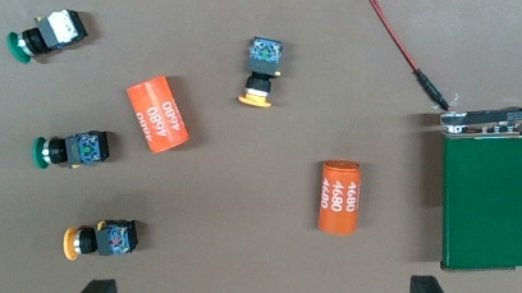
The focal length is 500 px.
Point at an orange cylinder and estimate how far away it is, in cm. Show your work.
Position in the image: (340, 173)
Edges: (336, 233), (343, 160)
Span in pixels = √((343 - 336)² + (233 - 160)²) = 73 px
Physical span ≈ 8.4 cm
Depth = focal length × physical span / span in pixels = 500 × 8.4 / 73 = 57.5 cm
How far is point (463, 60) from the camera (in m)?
0.596
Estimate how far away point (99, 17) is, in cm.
58.6
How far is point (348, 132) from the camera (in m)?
0.607
